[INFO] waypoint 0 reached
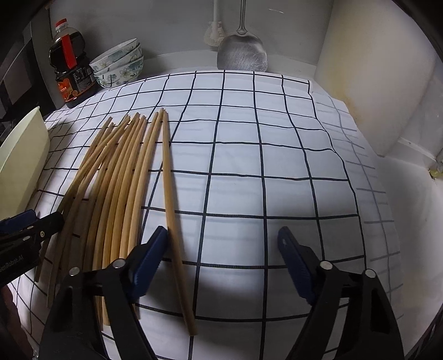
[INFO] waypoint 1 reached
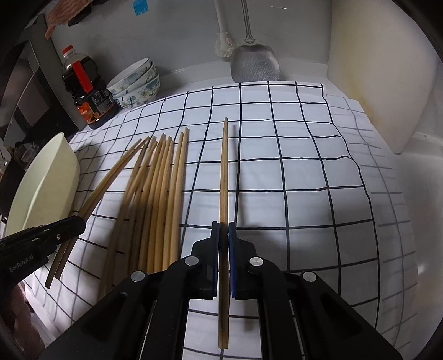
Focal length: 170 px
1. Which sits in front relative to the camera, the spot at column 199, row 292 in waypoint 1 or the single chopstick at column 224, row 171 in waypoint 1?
spot at column 199, row 292 in waypoint 1
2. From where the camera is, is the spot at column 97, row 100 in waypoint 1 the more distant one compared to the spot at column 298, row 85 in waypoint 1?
Yes.
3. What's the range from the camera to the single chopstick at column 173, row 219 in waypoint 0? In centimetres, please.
12.6
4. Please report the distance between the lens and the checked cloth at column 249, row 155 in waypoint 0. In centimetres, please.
16.2
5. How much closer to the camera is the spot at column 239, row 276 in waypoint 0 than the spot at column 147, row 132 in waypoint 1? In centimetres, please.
15.5
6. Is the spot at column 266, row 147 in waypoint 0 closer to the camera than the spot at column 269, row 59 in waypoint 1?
Yes.
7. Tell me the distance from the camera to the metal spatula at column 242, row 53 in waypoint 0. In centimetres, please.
22.5
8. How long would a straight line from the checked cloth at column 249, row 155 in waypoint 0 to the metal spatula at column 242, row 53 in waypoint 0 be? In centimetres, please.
21.4
